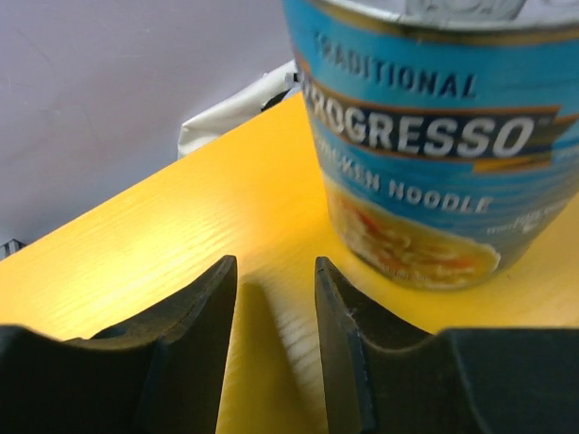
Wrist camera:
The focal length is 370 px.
what depth is pixel (x=402, y=295) at
Answer in centimetres. Tell me briefly.
About 14.0 cm.

what depth is pixel (x=125, y=133) at
Answer in centimetres. Tell me briefly.
About 62.1 cm.

what depth is pixel (x=144, y=65) at
Answer in centimetres. Tell me briefly.
About 55.3 cm.

